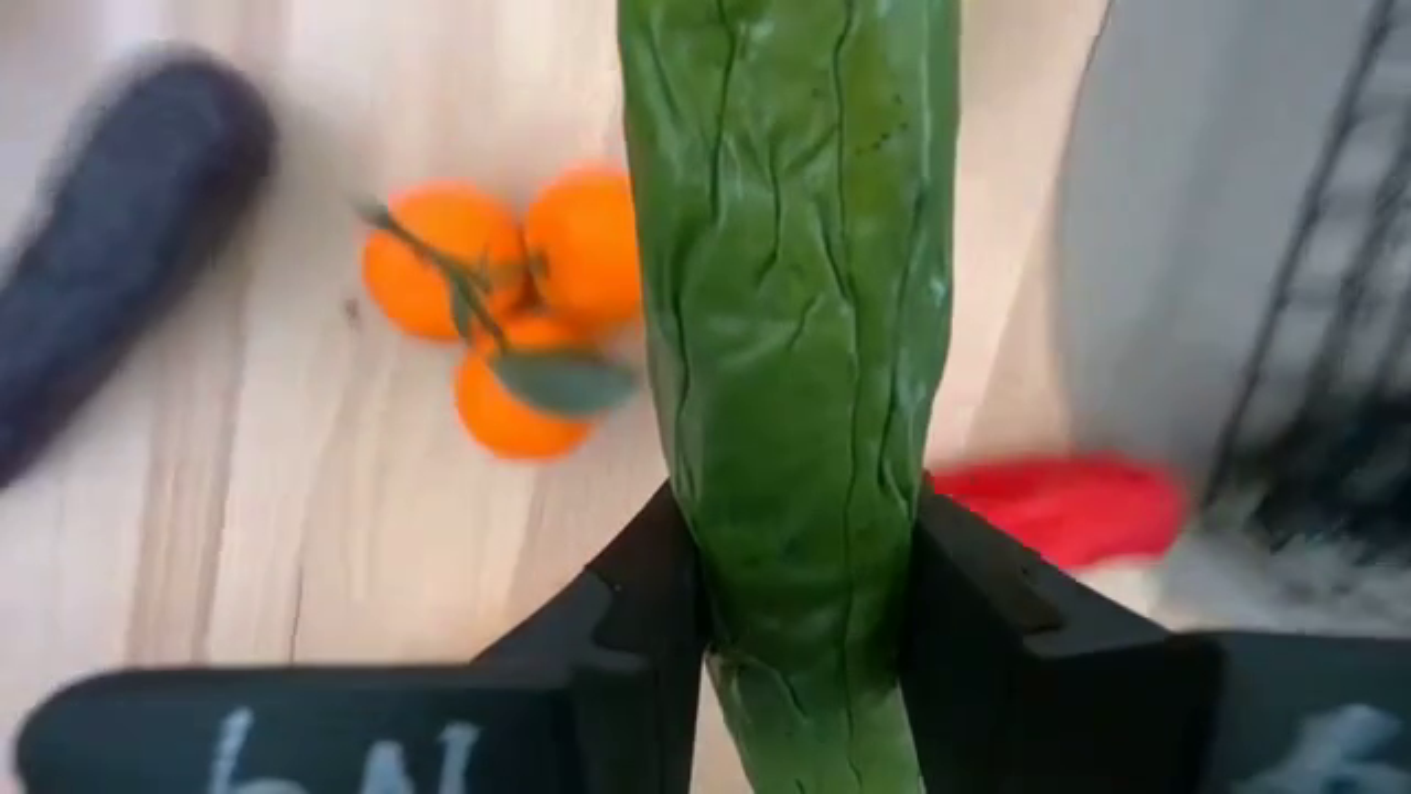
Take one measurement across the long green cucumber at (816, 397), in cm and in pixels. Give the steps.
Real size ≈ 2.9 cm
Endpoints: (655, 397), (933, 397)
Size in pixels = 933 − 655 = 278 px
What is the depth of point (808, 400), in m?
0.071
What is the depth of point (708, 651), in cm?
9.1
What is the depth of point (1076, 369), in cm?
24.5
